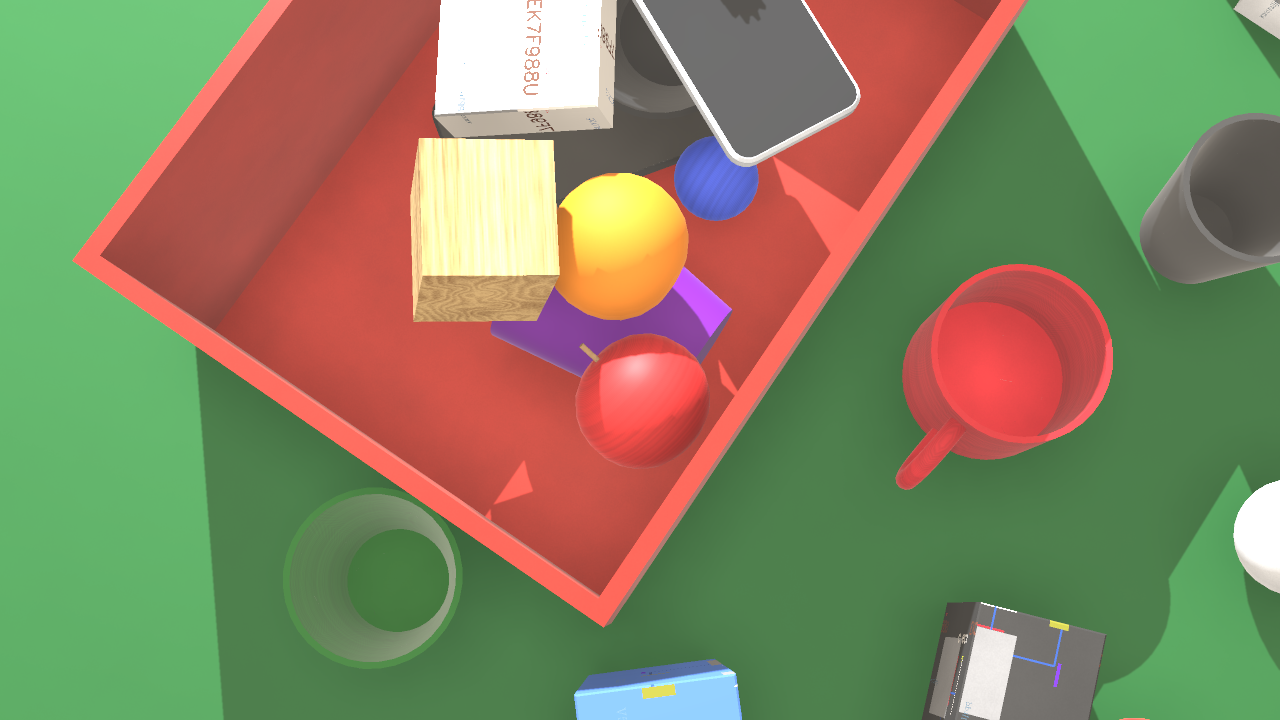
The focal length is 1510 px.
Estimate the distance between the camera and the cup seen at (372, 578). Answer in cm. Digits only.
75.5
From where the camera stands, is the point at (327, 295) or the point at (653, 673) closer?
point at (653, 673)
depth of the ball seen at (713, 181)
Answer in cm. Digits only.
74.6
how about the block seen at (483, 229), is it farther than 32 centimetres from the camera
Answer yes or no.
Yes.
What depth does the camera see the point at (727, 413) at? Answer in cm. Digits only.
60.1
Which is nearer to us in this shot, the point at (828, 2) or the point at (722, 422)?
point at (722, 422)
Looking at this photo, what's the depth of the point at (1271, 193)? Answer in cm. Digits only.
74.2
